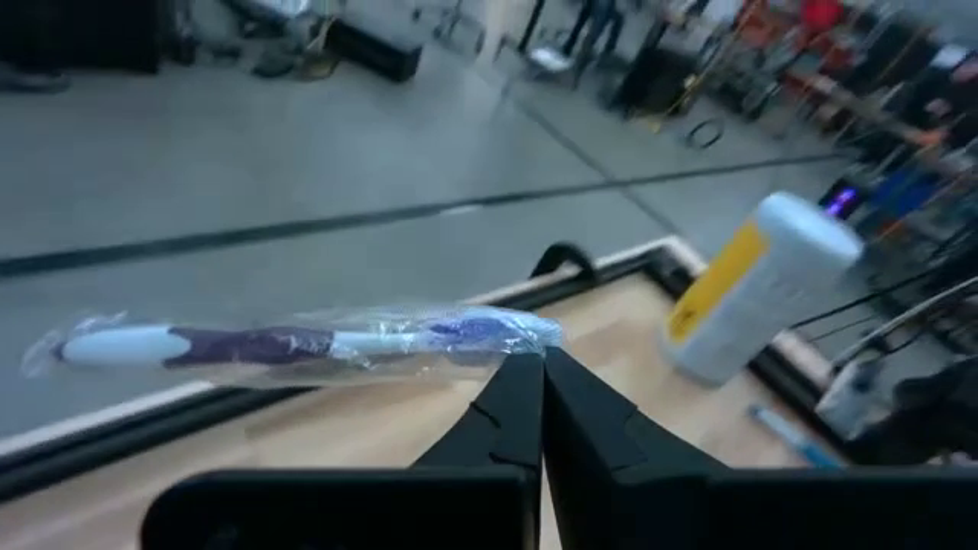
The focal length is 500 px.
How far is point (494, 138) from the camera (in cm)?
307.6
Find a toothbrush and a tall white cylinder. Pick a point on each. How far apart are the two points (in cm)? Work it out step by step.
Toothbrush: pixel (783, 428), depth ≈ 57.9 cm
Tall white cylinder: pixel (792, 251), depth ≈ 48.6 cm
Offset in the image plane ≈ 20.9 cm
Depth offset = 57.9 - 48.6 = 9.3 cm
Straight-line distance = √(offset in the image plane² + depth offset²) = √(20.9² + 9.3²) = 22.9 cm
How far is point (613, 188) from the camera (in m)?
3.135
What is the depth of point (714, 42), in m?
4.386
